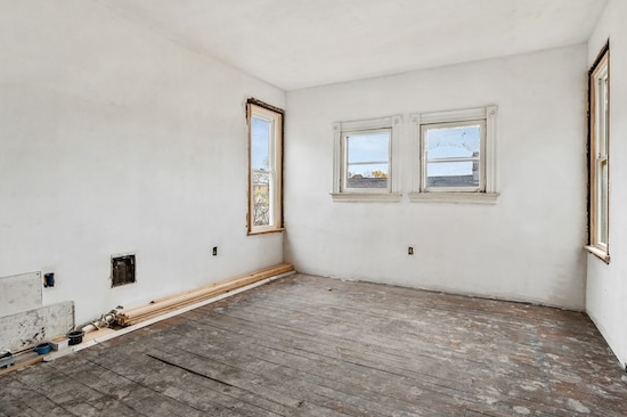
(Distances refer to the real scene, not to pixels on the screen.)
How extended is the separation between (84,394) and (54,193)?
5.34ft

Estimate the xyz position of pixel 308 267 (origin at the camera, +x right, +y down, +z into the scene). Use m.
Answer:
(-0.07, 0.93, 5.54)

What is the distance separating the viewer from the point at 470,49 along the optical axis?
3.84 m

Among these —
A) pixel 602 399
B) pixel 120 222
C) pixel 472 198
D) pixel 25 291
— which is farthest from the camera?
pixel 472 198

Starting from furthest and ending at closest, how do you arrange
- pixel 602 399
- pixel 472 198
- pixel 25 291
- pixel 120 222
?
pixel 472 198, pixel 120 222, pixel 25 291, pixel 602 399

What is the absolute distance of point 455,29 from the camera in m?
3.38

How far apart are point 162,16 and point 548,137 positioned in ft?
14.2

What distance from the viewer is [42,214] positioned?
9.55 ft

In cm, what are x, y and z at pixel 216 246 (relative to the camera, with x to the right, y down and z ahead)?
(-124, 48, 452)

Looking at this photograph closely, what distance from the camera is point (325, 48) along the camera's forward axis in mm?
3975

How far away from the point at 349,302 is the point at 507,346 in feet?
5.71

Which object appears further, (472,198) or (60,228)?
(472,198)

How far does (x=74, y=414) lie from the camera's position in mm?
2087

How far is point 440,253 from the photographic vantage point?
4.46 meters

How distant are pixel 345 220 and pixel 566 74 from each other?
328cm

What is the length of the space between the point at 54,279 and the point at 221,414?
6.41ft

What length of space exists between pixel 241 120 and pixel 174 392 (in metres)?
3.47

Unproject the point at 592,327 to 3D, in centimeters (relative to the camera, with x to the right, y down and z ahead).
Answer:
(269, 114, 319)

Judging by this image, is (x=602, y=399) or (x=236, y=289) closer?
(x=602, y=399)

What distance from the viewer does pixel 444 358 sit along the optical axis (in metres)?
2.64

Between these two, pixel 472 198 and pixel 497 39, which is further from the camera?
pixel 472 198

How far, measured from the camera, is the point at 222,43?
3.92m

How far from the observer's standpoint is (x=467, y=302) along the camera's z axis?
403 cm
